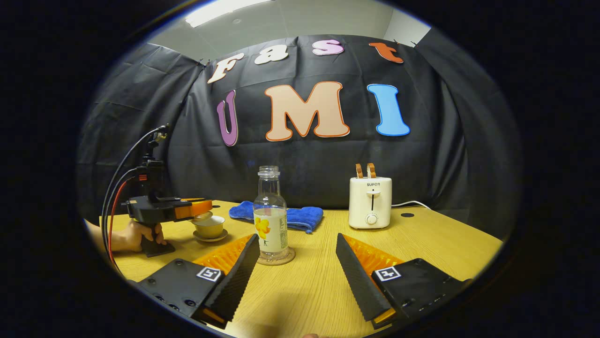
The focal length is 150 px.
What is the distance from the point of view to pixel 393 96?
0.611 m

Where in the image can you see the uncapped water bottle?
(270,216)

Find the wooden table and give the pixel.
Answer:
[309, 286]

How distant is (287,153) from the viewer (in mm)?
762

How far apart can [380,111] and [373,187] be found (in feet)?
1.630

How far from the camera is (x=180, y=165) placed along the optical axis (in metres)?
1.012

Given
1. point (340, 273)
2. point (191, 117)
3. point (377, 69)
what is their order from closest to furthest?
point (340, 273)
point (377, 69)
point (191, 117)

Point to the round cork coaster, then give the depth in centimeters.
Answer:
(282,260), 28.3 centimeters

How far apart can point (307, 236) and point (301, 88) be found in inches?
32.36

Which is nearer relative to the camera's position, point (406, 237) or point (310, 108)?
point (406, 237)

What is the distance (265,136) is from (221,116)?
42.2 centimetres

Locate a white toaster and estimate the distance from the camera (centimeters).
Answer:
[370, 202], 43.6 centimeters

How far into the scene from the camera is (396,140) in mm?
627

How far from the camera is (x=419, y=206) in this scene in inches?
24.03

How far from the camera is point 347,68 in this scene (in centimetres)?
66.1

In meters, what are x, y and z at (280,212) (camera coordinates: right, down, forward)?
(-0.040, 0.092, 0.287)

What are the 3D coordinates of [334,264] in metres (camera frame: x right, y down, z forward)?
(0.076, 0.230, 0.267)

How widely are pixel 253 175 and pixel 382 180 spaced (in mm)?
651

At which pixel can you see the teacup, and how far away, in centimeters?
(209, 227), 31.6 centimeters

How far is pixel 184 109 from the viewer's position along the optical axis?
99.7cm

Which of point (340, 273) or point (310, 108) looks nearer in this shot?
point (340, 273)

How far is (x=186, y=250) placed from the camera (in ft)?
0.850
